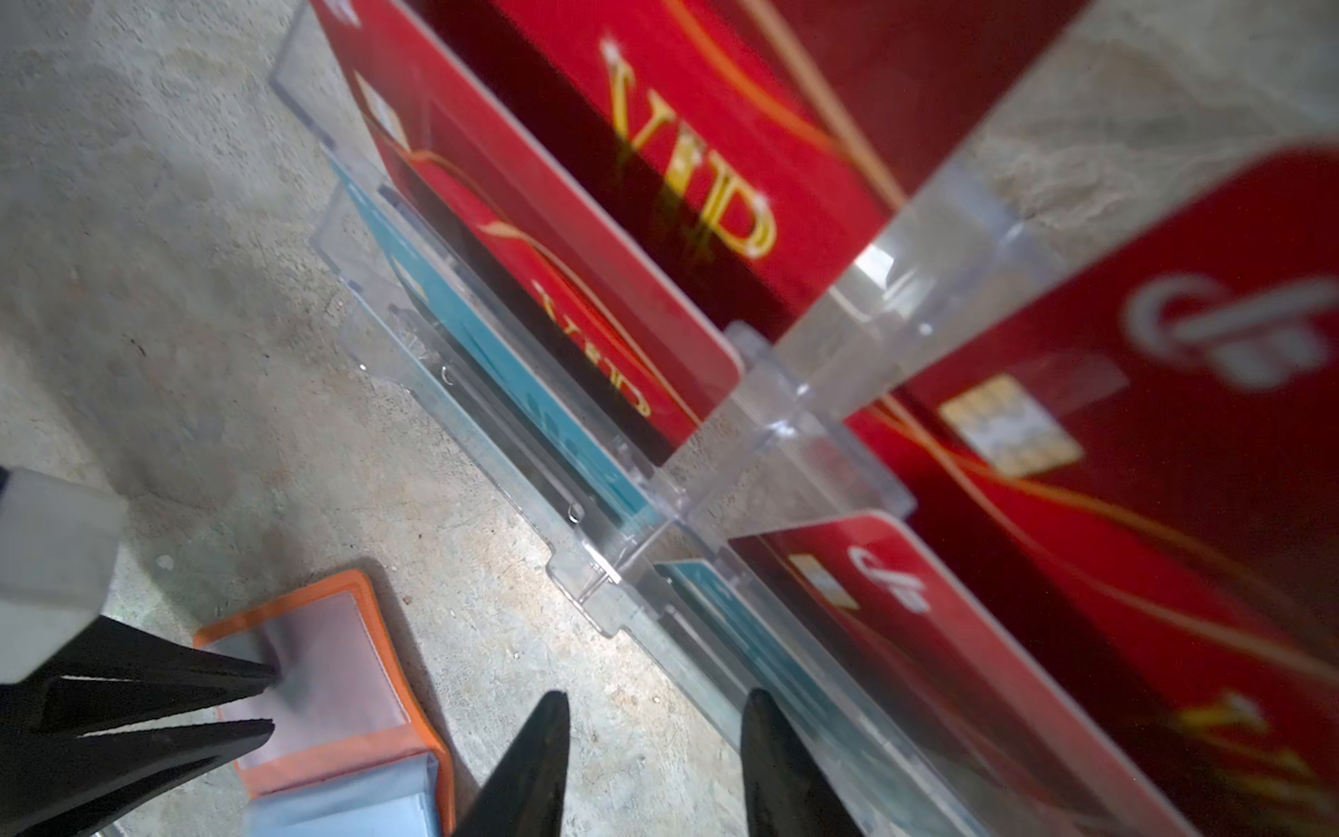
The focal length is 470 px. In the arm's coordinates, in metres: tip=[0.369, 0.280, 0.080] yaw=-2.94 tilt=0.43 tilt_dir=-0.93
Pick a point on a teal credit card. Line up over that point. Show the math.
Teal credit card: pixel (527, 390)
Going straight down, the gripper lands at: (678, 596)
Offset right in the image: about -0.025 m
Offset up in the image: about 0.062 m
Image right, in the arm's axes = (cos(yaw), sin(yaw)) = (cos(-2.94), sin(-2.94)) = (-0.980, -0.200)
Image up, in the arm's axes = (-sin(yaw), cos(yaw)) = (0.200, -0.980)
Move = offset right * image right + offset up * image up = -0.025 * (-0.980, -0.200) + 0.062 * (0.200, -0.980) = (0.037, -0.056) m
New position = tip + move = (0.369, 0.280) + (0.037, -0.056) = (0.406, 0.224) m
Distance to move = sqrt(0.037^2 + (-0.056)^2) = 0.067 m
Lined up before the move (within 0.02 m)? 0.067 >= 0.02, so no
